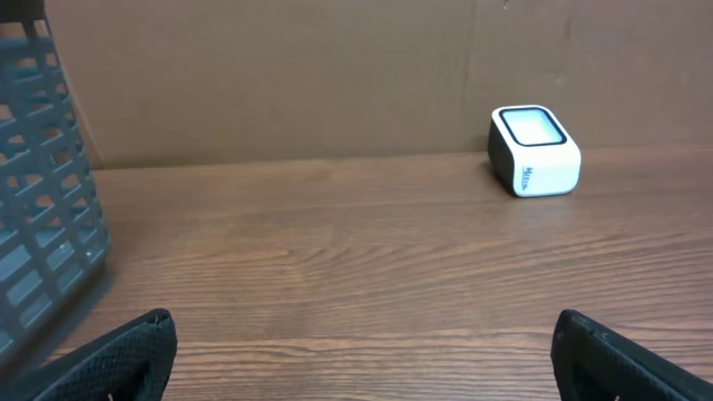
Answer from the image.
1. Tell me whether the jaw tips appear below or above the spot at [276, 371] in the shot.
above
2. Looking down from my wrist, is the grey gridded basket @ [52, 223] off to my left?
yes
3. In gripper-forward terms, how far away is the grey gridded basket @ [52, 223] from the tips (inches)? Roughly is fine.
7 inches
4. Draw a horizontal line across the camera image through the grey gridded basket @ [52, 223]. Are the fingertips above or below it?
below
